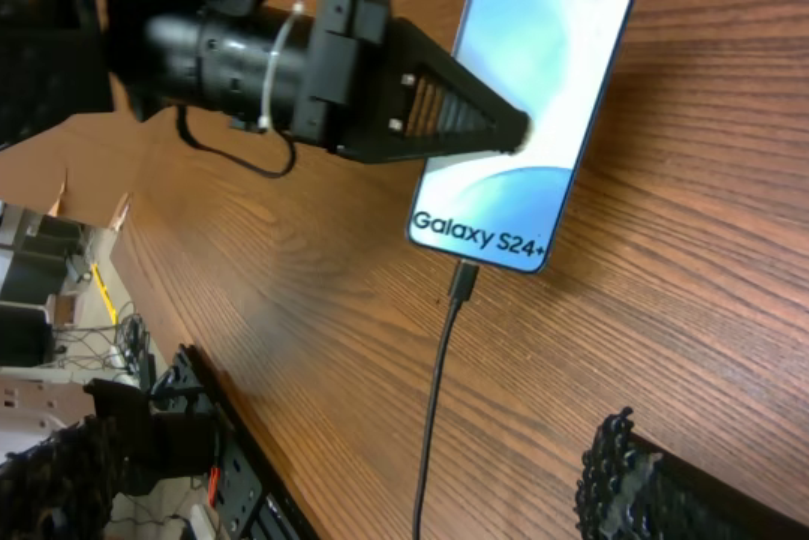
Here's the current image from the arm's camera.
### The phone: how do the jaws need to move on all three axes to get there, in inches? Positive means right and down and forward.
[3, -3, 7]

